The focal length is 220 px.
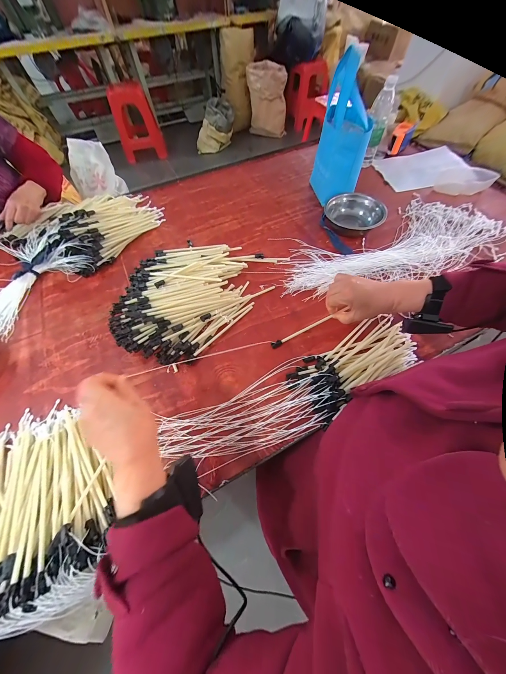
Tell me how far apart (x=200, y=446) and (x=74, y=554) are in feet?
0.64

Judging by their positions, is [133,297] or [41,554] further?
[133,297]

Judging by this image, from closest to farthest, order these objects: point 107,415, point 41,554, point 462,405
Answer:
point 462,405
point 107,415
point 41,554

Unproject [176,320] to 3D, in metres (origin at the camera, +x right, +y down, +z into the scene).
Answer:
(-0.161, -0.036, 0.463)

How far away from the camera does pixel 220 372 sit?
449mm

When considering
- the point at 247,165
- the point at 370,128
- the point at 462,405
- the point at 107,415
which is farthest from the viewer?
the point at 247,165

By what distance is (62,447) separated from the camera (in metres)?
0.37

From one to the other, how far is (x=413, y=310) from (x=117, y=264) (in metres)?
0.71

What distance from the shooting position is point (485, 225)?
2.001 feet

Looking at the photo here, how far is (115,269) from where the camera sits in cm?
59.7

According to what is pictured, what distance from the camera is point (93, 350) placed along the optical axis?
479mm

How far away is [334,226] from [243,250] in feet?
0.86

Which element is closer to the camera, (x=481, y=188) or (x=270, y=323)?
(x=270, y=323)

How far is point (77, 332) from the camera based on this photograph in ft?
1.67

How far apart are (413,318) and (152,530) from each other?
496 millimetres

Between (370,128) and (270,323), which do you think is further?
(370,128)

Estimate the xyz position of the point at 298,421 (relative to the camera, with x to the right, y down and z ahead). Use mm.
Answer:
(81, 149, 390)

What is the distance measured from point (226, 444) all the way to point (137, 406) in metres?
0.18

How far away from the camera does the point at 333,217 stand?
66.1 centimetres

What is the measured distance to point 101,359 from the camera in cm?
47.0

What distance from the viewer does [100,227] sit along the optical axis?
60.2 cm

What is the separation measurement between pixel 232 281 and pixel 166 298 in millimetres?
161

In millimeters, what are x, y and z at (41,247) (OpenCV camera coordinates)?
(-562, -238, 583)
